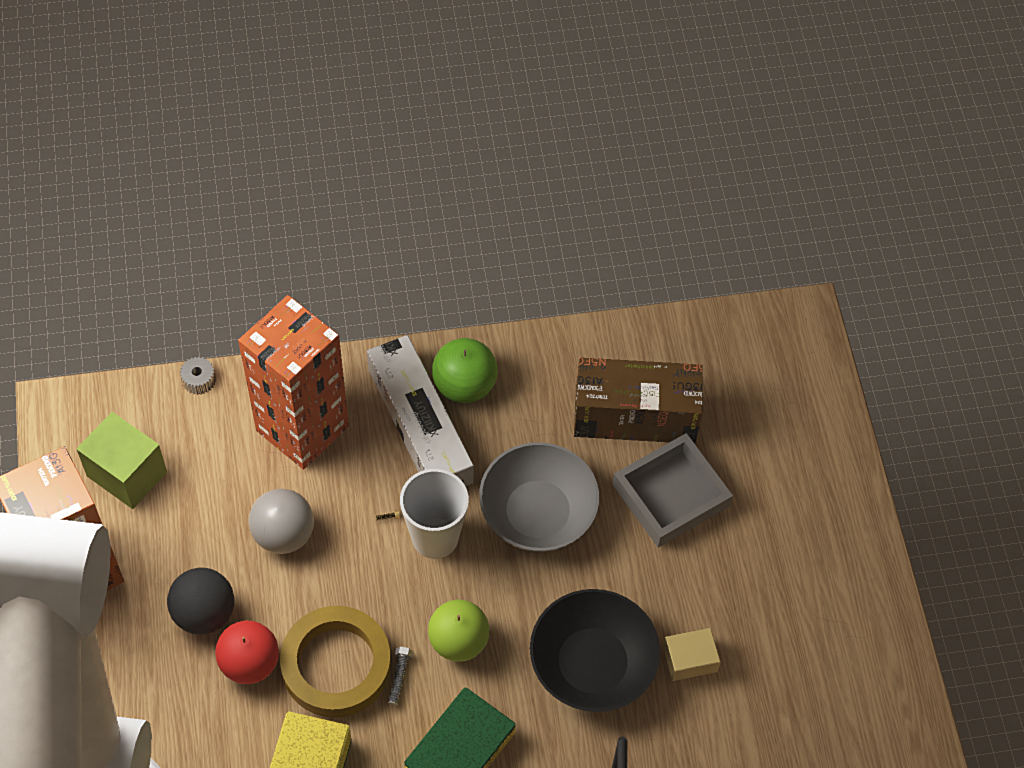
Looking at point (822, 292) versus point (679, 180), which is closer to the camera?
point (822, 292)

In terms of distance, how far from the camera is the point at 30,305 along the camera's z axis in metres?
2.817

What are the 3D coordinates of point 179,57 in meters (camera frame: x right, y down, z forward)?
(-0.528, -0.519, 3.046)

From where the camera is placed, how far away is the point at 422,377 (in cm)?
203.6

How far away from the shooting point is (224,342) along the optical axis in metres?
2.794

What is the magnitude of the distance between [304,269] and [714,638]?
1.132 m

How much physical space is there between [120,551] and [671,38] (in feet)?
4.872

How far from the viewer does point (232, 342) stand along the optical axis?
2794 millimetres

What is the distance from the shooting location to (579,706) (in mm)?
1870

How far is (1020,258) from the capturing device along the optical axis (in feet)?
9.507

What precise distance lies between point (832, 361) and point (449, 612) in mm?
529

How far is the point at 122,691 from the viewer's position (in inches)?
74.93

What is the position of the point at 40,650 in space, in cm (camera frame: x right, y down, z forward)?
(-34.8, 19.7, 141.4)

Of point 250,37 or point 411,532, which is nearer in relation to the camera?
point 411,532

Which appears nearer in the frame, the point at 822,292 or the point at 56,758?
the point at 56,758

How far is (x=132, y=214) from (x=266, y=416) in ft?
3.310

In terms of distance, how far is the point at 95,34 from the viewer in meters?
3.065

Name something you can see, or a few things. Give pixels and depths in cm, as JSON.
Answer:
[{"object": "block", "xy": [691, 654], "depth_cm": 190.6}, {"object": "cup", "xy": [434, 509], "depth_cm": 198.6}]
